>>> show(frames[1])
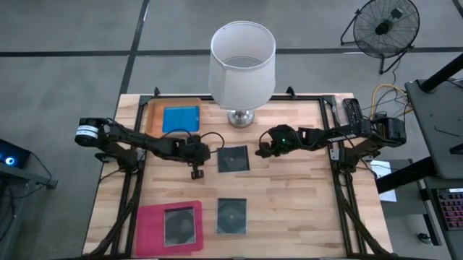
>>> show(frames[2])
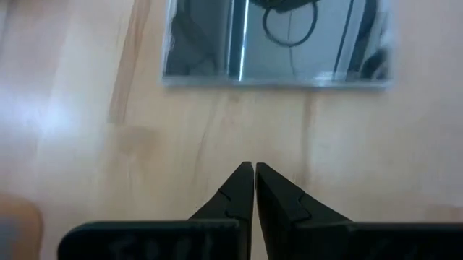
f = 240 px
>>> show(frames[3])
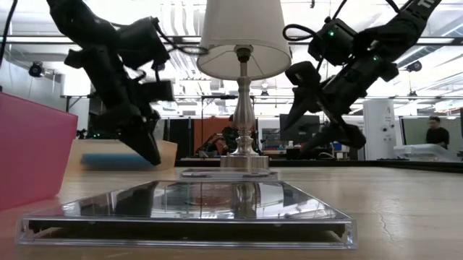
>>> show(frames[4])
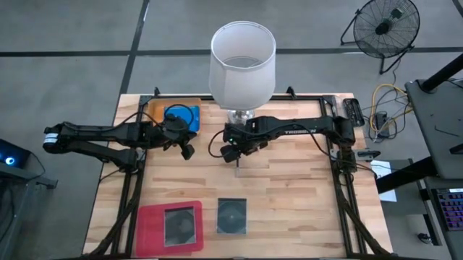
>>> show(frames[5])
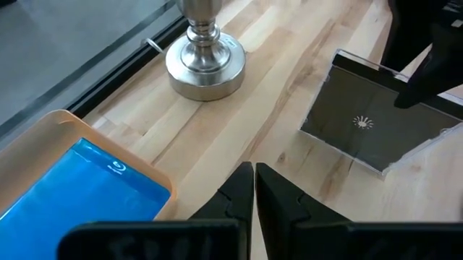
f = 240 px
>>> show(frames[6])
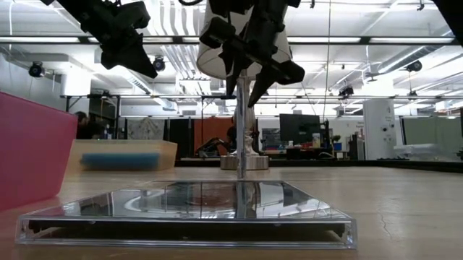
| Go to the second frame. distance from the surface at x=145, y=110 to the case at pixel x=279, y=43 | 8.8 centimetres |
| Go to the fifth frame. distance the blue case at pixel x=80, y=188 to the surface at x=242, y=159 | 19.0 centimetres |
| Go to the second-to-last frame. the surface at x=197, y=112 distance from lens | 35.4 centimetres |
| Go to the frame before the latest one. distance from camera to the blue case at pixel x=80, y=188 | 25.0 centimetres |
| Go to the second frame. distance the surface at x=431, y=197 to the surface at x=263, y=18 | 12.9 centimetres |
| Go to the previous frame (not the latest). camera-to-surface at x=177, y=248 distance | 3.5 centimetres |
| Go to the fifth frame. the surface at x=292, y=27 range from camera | 45.9 centimetres |
